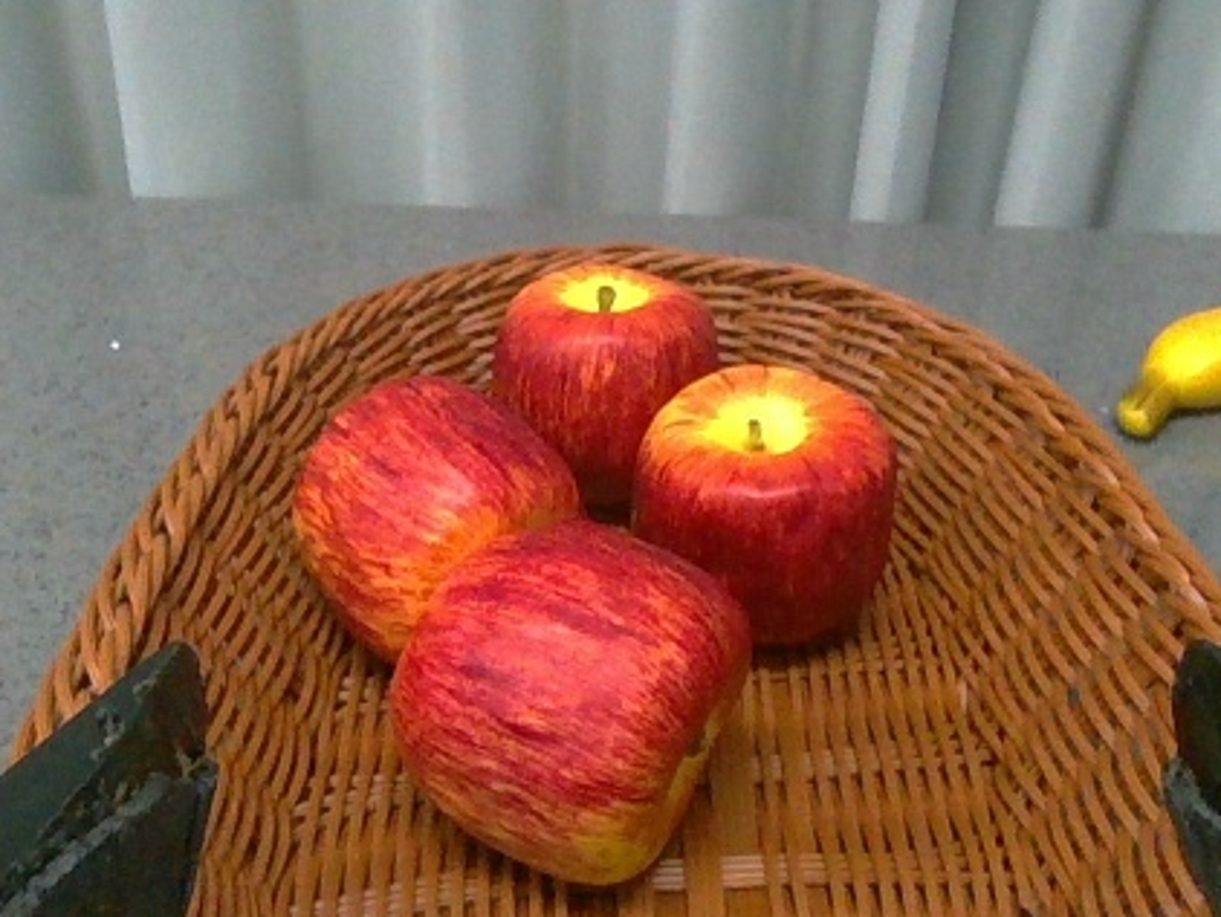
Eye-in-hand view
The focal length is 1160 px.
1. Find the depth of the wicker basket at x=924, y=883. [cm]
24.6 cm
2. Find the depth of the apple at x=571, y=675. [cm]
21.7 cm
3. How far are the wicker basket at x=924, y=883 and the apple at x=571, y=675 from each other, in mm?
97 mm
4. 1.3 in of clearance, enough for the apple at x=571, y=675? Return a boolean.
false
